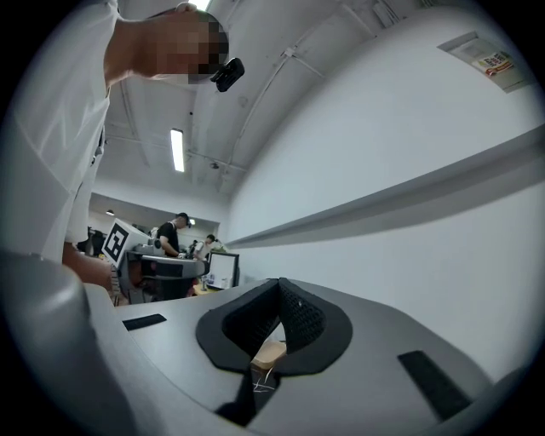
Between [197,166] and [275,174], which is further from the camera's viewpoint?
[197,166]

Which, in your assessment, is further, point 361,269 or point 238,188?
point 238,188

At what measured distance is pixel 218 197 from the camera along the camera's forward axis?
3.94m

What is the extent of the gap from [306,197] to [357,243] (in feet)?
1.51

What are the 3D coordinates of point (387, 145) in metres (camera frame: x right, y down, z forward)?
(0.527, -0.341, 0.460)

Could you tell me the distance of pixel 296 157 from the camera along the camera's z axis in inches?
45.33

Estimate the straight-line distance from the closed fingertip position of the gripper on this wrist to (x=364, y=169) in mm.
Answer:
705

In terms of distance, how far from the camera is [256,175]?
212.5cm

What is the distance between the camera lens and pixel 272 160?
165.7cm

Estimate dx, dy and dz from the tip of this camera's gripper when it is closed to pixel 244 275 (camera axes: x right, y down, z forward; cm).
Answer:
(-58.0, 101.5, 203.5)

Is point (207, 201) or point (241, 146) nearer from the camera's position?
point (241, 146)

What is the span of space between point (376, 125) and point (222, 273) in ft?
6.20

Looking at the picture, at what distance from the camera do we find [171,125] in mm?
1865

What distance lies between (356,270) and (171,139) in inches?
113.91

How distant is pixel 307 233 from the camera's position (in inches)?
41.11

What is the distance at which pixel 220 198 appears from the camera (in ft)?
12.97

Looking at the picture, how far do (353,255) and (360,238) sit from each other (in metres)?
0.11

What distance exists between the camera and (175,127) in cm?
192.1

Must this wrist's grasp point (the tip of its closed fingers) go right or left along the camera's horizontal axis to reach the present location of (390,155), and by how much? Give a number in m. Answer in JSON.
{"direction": "right", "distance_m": 0.527}

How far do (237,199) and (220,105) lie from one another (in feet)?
6.75

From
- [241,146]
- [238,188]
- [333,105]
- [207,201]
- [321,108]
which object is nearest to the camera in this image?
[333,105]

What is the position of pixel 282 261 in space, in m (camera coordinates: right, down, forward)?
(0.048, 0.476, 1.283)

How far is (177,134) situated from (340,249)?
2.61 meters

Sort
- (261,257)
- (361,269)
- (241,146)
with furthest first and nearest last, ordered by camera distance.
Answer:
(241,146), (261,257), (361,269)

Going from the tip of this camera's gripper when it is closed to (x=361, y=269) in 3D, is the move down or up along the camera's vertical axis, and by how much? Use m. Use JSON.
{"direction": "down", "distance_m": 0.243}

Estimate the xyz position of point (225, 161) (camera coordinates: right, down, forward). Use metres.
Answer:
(-1.222, -1.275, 2.743)

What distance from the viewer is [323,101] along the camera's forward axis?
94.0 centimetres
